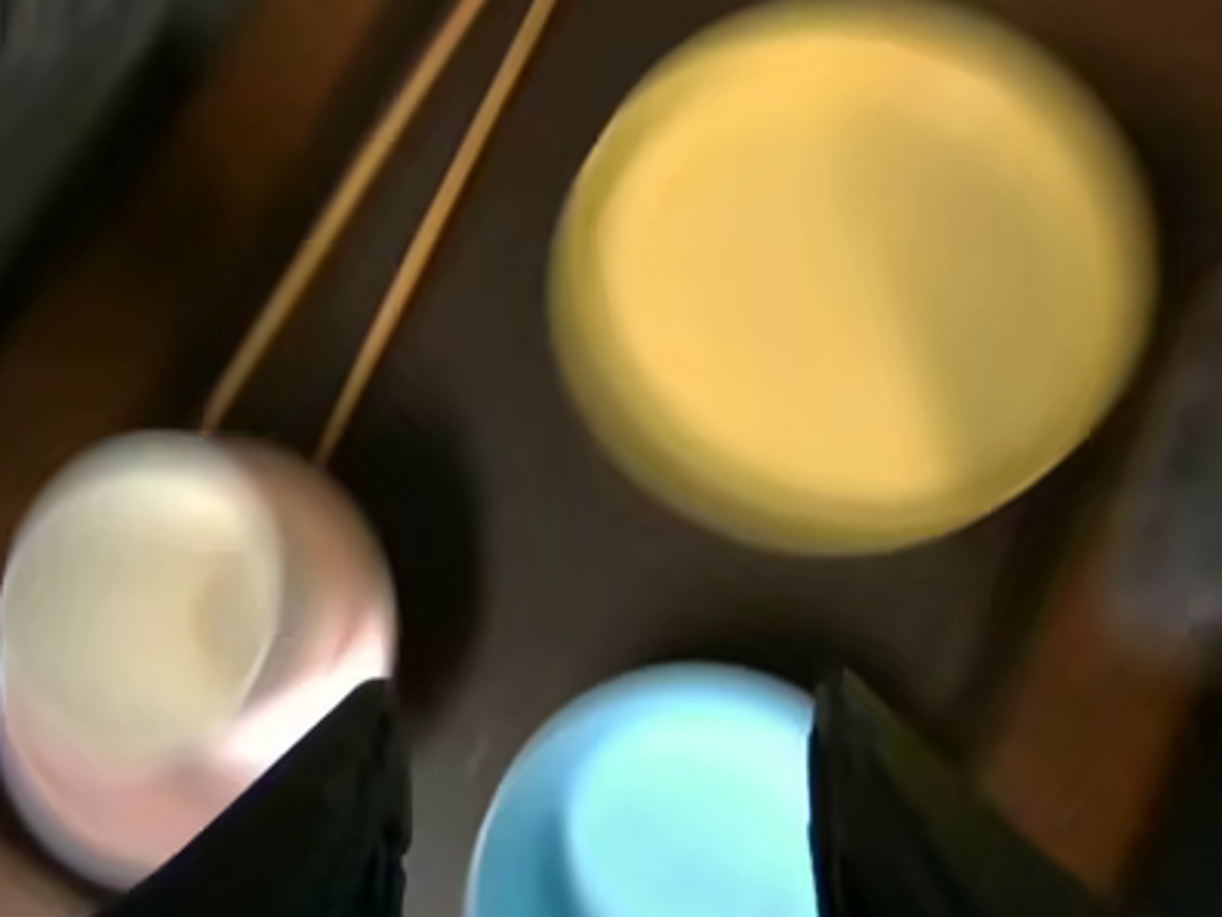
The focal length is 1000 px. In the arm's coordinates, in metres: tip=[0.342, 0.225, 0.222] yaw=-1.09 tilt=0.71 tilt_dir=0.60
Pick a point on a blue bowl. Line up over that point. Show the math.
Blue bowl: pixel (641, 847)
Where the gripper would land: (660, 707)
Error right in the image ≈ -0.007 m
Error up in the image ≈ -0.041 m
Image right, in the arm's axes = (cos(yaw), sin(yaw)) = (cos(-1.09), sin(-1.09)) = (0.462, -0.887)
Image up, in the arm's axes = (-sin(yaw), cos(yaw)) = (0.887, 0.462)
Move = error right · image right + error up · image up = -0.007 · (0.462, -0.887) + (-0.041) · (0.887, 0.462) = (-0.040, -0.013) m
New position = tip + move = (0.342, 0.225) + (-0.040, -0.013) = (0.302, 0.212) m
Distance to move = √((-0.040)² + (-0.013)²) = 0.042 m
Lined up already (within 0.02 m)? 0.042 ≥ 0.02, so no
